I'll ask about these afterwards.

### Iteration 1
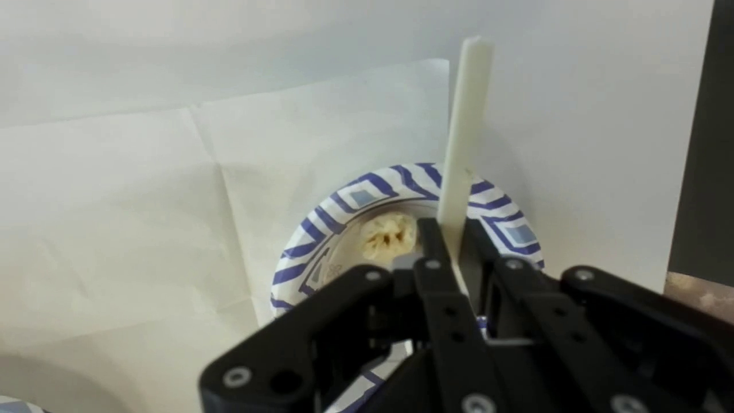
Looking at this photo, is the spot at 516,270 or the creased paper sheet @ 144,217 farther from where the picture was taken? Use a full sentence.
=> As for the spot at 516,270 and the creased paper sheet @ 144,217, the farther away is the creased paper sheet @ 144,217.
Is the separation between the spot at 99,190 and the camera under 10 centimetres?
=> no

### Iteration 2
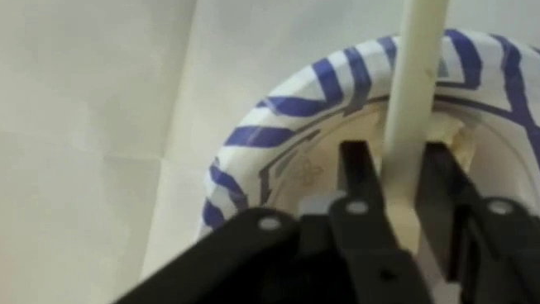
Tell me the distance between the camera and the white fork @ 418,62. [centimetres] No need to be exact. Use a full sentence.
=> Along the camera's viewing axis, the white fork @ 418,62 is 15 centimetres out.
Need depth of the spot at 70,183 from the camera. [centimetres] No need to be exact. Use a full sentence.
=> The picture puts the spot at 70,183 at a depth of 20 centimetres.
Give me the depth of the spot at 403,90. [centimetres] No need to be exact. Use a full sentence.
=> Relative to the camera, the spot at 403,90 sits at a depth of 16 centimetres.

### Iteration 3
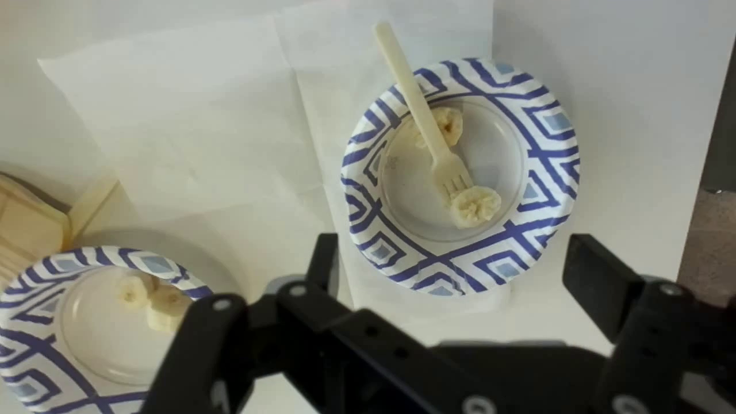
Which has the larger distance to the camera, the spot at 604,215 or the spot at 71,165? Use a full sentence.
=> Between the spot at 71,165 and the spot at 604,215, the one that lies farther from the camera is the spot at 604,215.

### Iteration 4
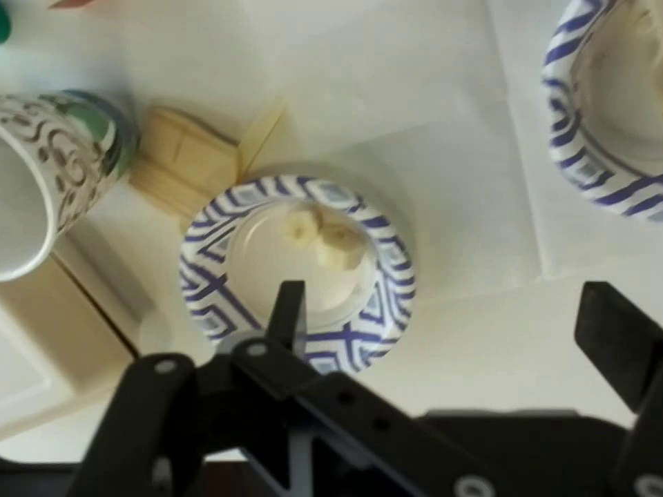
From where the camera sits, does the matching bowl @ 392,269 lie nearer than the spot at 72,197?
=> no
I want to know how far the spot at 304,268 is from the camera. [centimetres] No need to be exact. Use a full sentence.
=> The camera sees the spot at 304,268 at a depth of 35 centimetres.
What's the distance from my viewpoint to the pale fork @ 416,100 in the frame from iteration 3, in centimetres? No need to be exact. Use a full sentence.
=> The depth of the pale fork @ 416,100 in the frame from iteration 3 is 25 centimetres.
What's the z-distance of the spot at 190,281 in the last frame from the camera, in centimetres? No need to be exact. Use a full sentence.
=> The camera is separated from the spot at 190,281 in the last frame by 33 centimetres.

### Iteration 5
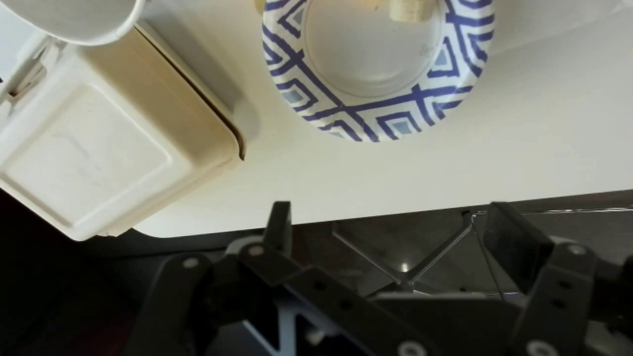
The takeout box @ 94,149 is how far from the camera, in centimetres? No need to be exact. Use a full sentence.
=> The picture puts the takeout box @ 94,149 at a depth of 28 centimetres.
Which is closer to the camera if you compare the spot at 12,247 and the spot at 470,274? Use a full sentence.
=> Between the spot at 470,274 and the spot at 12,247, the nearer to the camera turns out to be the spot at 12,247.

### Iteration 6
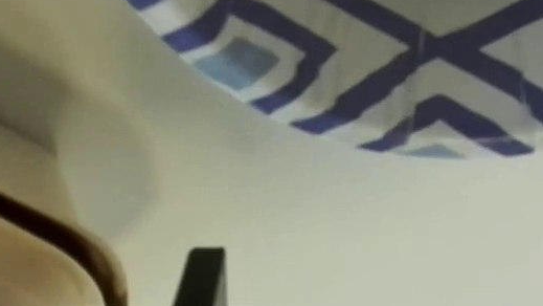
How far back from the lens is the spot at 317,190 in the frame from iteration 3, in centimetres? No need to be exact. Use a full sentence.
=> The estimated depth of the spot at 317,190 in the frame from iteration 3 from the camera is 29 centimetres.
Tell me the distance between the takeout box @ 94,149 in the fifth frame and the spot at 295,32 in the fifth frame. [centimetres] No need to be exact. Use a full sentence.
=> Measured in 3D, the distance from the takeout box @ 94,149 in the fifth frame to the spot at 295,32 in the fifth frame is 18 centimetres.
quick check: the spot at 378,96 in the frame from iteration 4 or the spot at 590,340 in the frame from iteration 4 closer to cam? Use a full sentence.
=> Comparing how far the spot at 378,96 in the frame from iteration 4 and the spot at 590,340 in the frame from iteration 4 are from the camera, the nearer is the spot at 590,340 in the frame from iteration 4.
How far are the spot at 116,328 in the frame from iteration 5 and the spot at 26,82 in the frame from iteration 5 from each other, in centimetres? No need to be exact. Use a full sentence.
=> Between the spot at 116,328 in the frame from iteration 5 and the spot at 26,82 in the frame from iteration 5, the distance is 113 centimetres.
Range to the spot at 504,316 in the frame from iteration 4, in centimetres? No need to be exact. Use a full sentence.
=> The camera is separated from the spot at 504,316 in the frame from iteration 4 by 35 centimetres.
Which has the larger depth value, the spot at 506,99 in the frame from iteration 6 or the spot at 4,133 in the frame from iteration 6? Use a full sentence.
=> Of the spot at 506,99 in the frame from iteration 6 and the spot at 4,133 in the frame from iteration 6, the more distant from the viewpoint is the spot at 4,133 in the frame from iteration 6.
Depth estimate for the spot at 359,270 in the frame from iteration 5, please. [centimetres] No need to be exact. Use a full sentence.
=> The scene depth at the spot at 359,270 in the frame from iteration 5 is 150 centimetres.
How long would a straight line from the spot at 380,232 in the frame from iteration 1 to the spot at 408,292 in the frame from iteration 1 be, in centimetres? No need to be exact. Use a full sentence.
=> The real-world distance between the spot at 380,232 in the frame from iteration 1 and the spot at 408,292 in the frame from iteration 1 is approximately 12 centimetres.
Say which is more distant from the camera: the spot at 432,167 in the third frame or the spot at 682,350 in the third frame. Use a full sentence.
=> Between the spot at 432,167 in the third frame and the spot at 682,350 in the third frame, the object deeper in the scene is the spot at 432,167 in the third frame.
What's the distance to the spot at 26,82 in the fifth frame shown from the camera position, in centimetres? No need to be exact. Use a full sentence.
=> The camera sees the spot at 26,82 in the fifth frame shown at a depth of 29 centimetres.
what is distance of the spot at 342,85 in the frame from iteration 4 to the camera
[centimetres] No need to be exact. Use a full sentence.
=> Relative to the camera, the spot at 342,85 in the frame from iteration 4 sits at a depth of 30 centimetres.
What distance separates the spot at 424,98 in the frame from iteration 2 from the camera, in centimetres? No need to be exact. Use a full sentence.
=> Measured from the camera, the spot at 424,98 in the frame from iteration 2 is 16 centimetres away.
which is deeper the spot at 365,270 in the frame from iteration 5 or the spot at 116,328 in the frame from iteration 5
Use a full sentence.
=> Of the spot at 365,270 in the frame from iteration 5 and the spot at 116,328 in the frame from iteration 5, the one with the larger depth is the spot at 365,270 in the frame from iteration 5.
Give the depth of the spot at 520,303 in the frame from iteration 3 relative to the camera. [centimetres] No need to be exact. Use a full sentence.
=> The spot at 520,303 in the frame from iteration 3 is at a depth of 34 centimetres.
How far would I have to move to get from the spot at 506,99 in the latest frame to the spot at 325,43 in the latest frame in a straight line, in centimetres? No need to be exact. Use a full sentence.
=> The distance from the spot at 506,99 in the latest frame to the spot at 325,43 in the latest frame is 4 centimetres.
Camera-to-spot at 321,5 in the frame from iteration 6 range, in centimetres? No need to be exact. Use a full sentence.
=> The spot at 321,5 in the frame from iteration 6 appears at a camera distance of 16 centimetres.
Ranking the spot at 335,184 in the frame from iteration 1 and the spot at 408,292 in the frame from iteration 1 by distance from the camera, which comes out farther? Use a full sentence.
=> Between the spot at 408,292 in the frame from iteration 1 and the spot at 335,184 in the frame from iteration 1, the one that lies farther from the camera is the spot at 335,184 in the frame from iteration 1.
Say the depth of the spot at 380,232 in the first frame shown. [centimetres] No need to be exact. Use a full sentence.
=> The picture puts the spot at 380,232 in the first frame shown at a depth of 24 centimetres.
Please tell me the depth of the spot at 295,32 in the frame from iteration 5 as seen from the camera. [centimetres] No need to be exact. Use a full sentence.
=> The range from the camera to the spot at 295,32 in the frame from iteration 5 is 26 centimetres.
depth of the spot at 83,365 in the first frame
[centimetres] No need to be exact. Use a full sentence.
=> The picture puts the spot at 83,365 in the first frame at a depth of 23 centimetres.
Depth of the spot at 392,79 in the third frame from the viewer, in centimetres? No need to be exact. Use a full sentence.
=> The spot at 392,79 in the third frame lies at roughly 27 centimetres from the camera.
